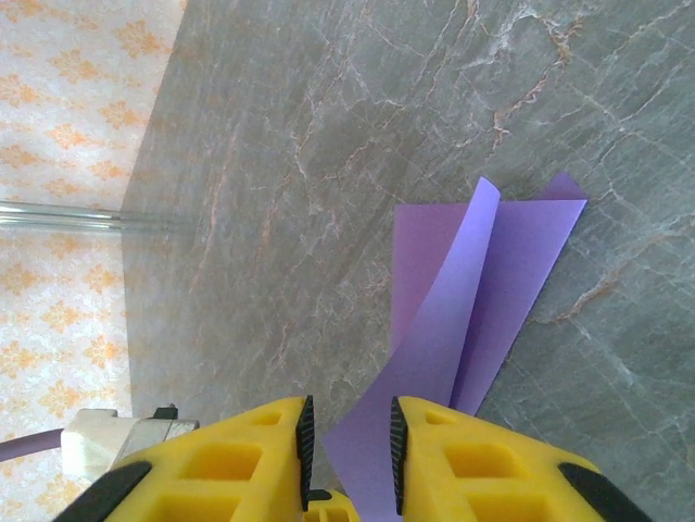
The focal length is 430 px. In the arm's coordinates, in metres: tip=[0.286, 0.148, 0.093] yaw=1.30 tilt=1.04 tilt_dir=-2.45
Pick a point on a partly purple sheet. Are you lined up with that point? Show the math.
Partly purple sheet: at (474, 261)
Going straight down, the gripper lands at: (548, 372)
Gap right in the picture ≈ -0.021 m
Gap up in the picture ≈ 0.037 m
Picture right, in the arm's axes = (cos(yaw), sin(yaw)) = (cos(1.30), sin(1.30)) = (0.267, 0.964)
Picture up, in the arm's axes = (-sin(yaw), cos(yaw)) = (-0.964, 0.267)
Move = gap right × picture right + gap up × picture up = -0.021 × (0.267, 0.964) + 0.037 × (-0.964, 0.267) = (-0.041, -0.010) m
Target = tip + move = (0.286, 0.148) + (-0.041, -0.010) = (0.245, 0.138) m
Length of the move = √((-0.041)² + (-0.010)²) = 0.042 m
Lined up (within 0.02 m)? 0.042 ≥ 0.02, so no
